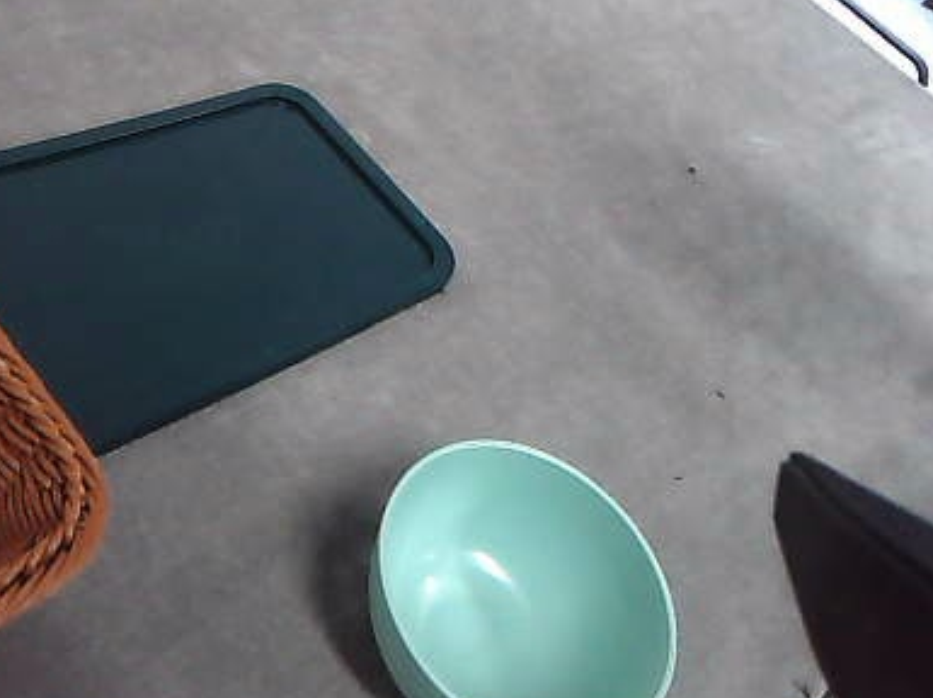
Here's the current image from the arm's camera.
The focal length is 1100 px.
Operator: What distance lies between the bowl near (519,602) and the tips of the gripper, in centimetres? A rough figure will do.
Robot: Approximately 36cm.
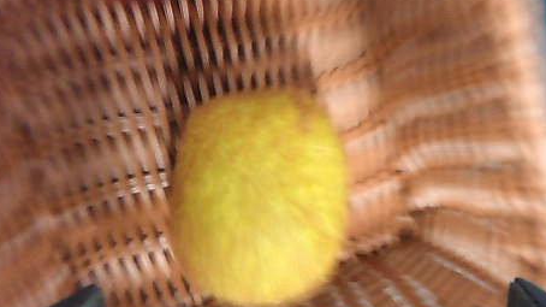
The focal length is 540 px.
Operator: What distance lies between the wicker basket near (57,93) and the tips of the gripper, in centimetres? A rough figure will do.
Robot: Approximately 12cm.
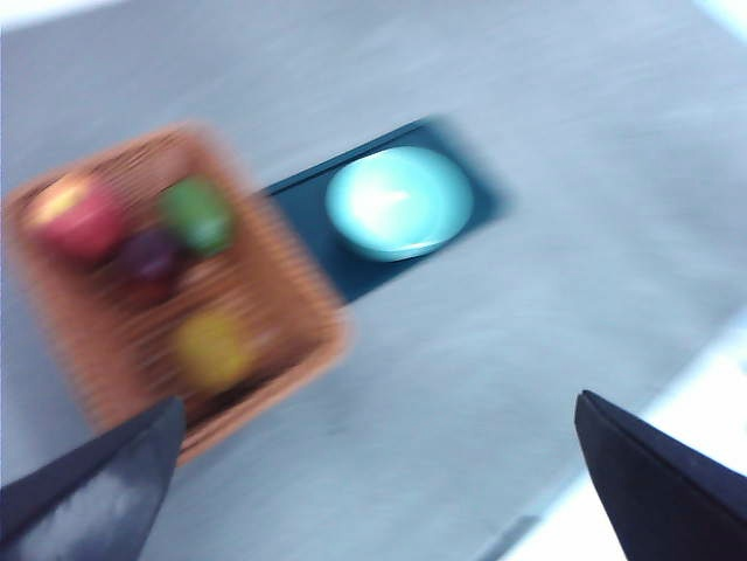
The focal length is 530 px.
Operator: What distance lies between the wicker basket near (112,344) and the tips of the gripper, in centimetres? A rough figure will do.
Robot: Approximately 41cm.
